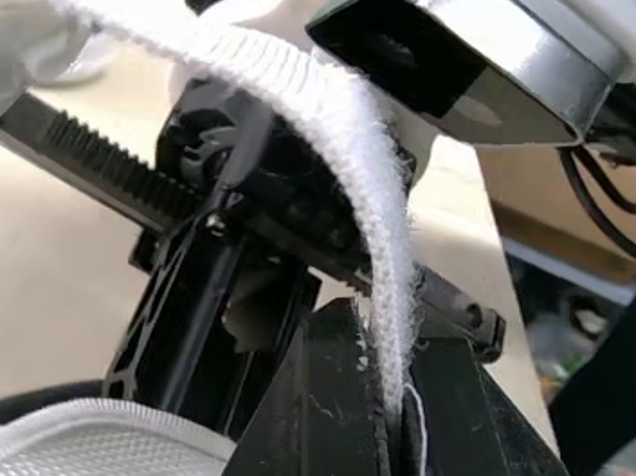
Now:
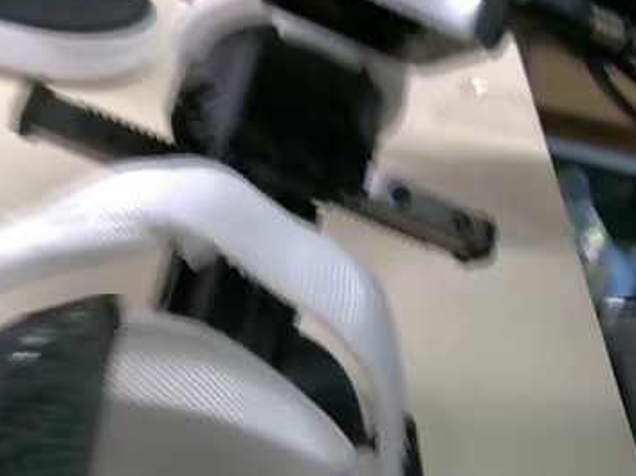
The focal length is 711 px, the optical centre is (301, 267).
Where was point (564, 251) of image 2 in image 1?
[520, 353]
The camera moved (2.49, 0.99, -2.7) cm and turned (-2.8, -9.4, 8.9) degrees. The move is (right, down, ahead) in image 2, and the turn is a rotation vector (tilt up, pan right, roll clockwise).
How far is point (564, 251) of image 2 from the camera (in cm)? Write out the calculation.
Same point in image 1: (520, 353)
Lens distortion: small
Without the rotation = (520, 353) rotated by (2.8, 9.4, -8.9) degrees = (663, 276)
Disparity in x = 663 - 564 = 99 px
Pixels from centre = 663 - 301 = 362 px
Depth = (focal length × move right - pixels from centre × move ahead) / disparity = (711 × 2.49 - 362 × (-2.7)) / 99 = (1770.39 - (-977.4)) / 99 = 2747.79 / 99 = 27.8 cm
